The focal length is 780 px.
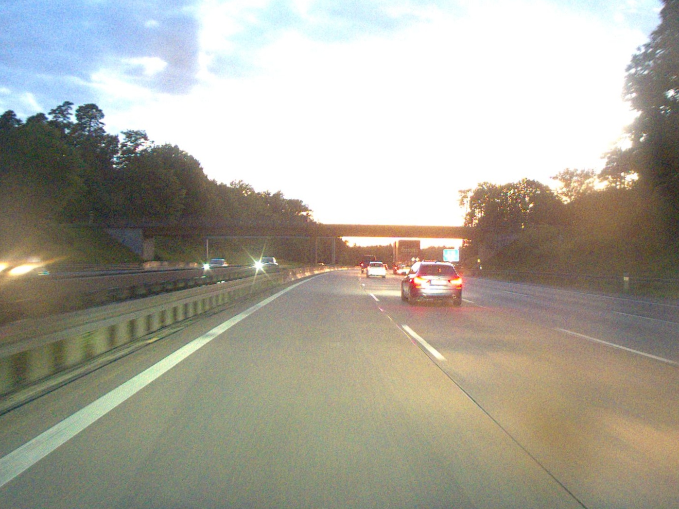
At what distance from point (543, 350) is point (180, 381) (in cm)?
671

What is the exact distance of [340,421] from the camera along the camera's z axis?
288 inches

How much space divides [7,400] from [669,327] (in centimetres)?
1553

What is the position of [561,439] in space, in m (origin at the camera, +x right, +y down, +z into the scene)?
(1.88, 1.50, 6.65)

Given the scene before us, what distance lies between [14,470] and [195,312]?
53.9 ft

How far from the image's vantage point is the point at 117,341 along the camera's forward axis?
561 inches

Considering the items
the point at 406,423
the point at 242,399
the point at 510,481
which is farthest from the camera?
the point at 242,399

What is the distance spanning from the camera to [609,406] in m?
8.23

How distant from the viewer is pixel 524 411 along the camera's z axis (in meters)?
7.82

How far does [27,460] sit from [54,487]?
2.52 feet

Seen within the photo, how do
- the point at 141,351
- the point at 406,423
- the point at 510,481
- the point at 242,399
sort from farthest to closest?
1. the point at 141,351
2. the point at 242,399
3. the point at 406,423
4. the point at 510,481

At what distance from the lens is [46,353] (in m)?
10.2

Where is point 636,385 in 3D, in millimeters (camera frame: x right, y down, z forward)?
(3692, 1548, 9720)

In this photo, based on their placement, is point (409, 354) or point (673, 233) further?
point (673, 233)

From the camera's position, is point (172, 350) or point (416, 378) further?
point (172, 350)

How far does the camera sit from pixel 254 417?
293 inches

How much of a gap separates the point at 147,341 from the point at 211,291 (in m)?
7.43

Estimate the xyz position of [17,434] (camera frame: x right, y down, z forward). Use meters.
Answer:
(-2.69, 1.43, 6.58)

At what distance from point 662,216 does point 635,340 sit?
40994 millimetres

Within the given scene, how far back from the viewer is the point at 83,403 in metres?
7.97

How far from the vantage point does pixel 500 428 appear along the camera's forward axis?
7000 millimetres

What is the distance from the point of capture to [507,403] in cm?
823

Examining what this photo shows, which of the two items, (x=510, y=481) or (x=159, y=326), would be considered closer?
(x=510, y=481)
